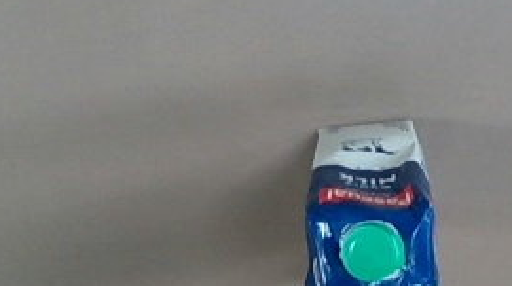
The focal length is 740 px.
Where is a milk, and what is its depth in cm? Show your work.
Pixel: (372, 239)
Endpoints: (307, 235), (433, 224)
Span in the image = √((433 − 307)² + (235 − 224)²) = 126 px
True span ≈ 6.9 cm
Depth = focal length × true span / span in the image = 740 × 6.9 / 126 = 40.5 cm
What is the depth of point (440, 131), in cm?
58.1
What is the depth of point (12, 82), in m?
0.57
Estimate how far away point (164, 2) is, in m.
0.56
